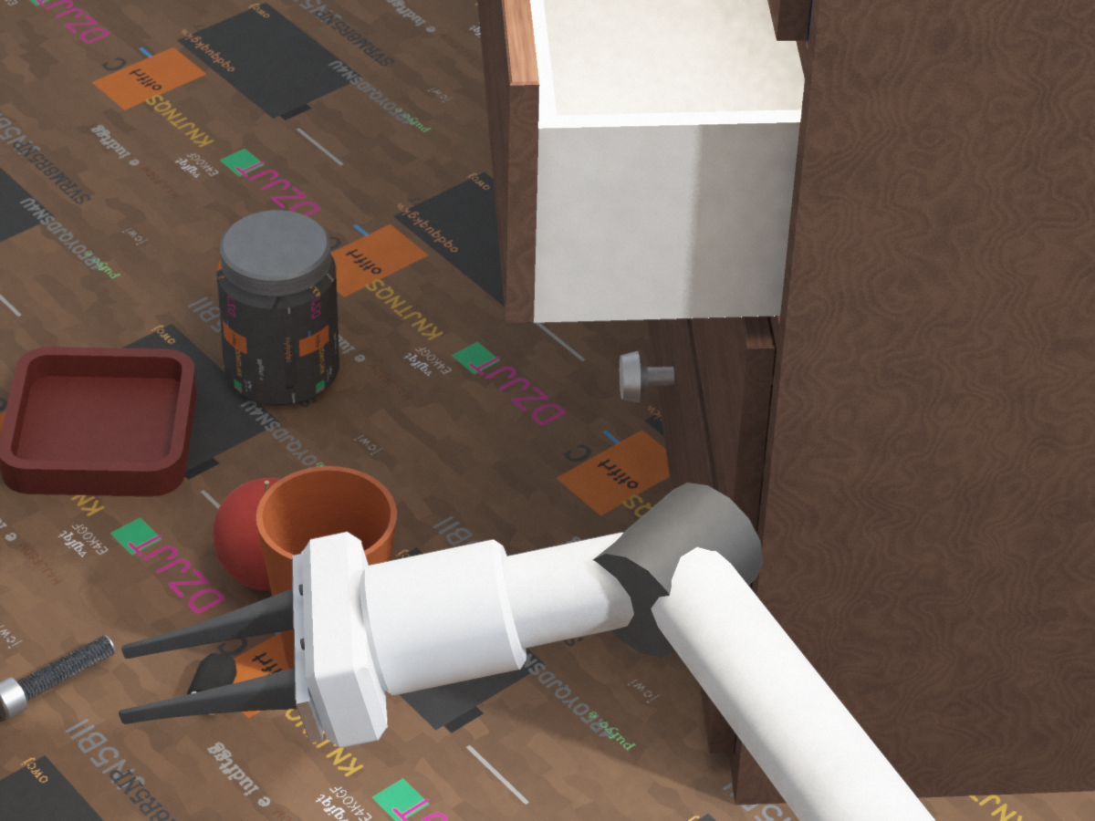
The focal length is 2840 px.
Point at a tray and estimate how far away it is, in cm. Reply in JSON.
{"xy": [99, 421], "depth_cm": 160.0}
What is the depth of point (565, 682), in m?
1.468
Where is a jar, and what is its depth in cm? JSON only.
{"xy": [278, 307], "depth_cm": 156.2}
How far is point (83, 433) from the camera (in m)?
1.593
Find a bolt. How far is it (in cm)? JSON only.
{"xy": [51, 676], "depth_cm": 144.6}
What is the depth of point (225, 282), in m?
1.573
